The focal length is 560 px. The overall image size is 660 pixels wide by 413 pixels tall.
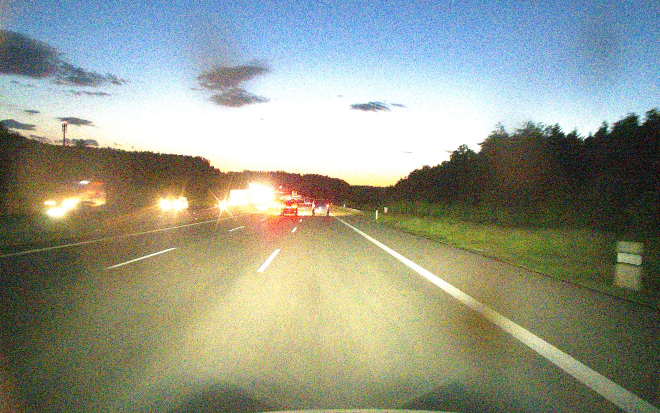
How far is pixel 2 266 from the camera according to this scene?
13145 mm

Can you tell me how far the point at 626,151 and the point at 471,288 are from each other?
191 ft

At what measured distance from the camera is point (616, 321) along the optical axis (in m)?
7.85

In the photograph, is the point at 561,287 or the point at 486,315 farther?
the point at 561,287

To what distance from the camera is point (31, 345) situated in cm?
597

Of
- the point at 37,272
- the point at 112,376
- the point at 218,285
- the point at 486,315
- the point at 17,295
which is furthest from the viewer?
the point at 37,272

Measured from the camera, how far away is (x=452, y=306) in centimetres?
882

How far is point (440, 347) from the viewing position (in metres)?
6.12

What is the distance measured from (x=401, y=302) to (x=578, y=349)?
3222 millimetres

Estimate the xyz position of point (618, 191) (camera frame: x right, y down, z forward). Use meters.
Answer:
(17.22, -0.69, 33.76)

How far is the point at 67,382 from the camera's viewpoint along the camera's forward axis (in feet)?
15.8

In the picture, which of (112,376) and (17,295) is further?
(17,295)

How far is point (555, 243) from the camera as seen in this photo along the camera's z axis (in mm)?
20119

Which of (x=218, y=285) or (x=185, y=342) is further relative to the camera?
(x=218, y=285)

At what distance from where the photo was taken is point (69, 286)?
1002 cm

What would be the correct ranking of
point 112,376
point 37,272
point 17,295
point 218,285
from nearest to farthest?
point 112,376, point 17,295, point 218,285, point 37,272

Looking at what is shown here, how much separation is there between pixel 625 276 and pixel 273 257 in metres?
9.18

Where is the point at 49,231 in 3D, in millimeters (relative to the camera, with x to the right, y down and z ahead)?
(-10831, 1033, 21036)

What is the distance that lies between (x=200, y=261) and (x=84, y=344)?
8.84 meters

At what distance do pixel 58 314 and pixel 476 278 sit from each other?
8336 millimetres

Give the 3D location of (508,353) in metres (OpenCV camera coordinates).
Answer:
(1.87, 1.55, 6.00)

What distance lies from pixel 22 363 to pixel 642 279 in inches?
511

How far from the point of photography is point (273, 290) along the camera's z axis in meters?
9.97
